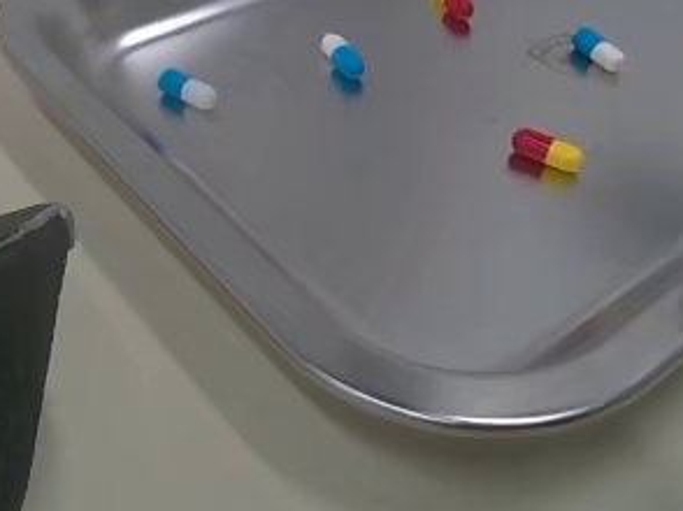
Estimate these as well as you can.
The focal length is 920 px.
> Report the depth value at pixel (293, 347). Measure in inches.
6.4
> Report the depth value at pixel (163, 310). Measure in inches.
7.9
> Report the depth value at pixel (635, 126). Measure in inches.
10.1
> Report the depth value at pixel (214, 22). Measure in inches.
11.4
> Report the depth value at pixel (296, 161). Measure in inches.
9.4
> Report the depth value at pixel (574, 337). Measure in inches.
7.8
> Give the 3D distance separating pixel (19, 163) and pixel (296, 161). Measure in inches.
2.8
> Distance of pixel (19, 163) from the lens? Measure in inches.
9.2
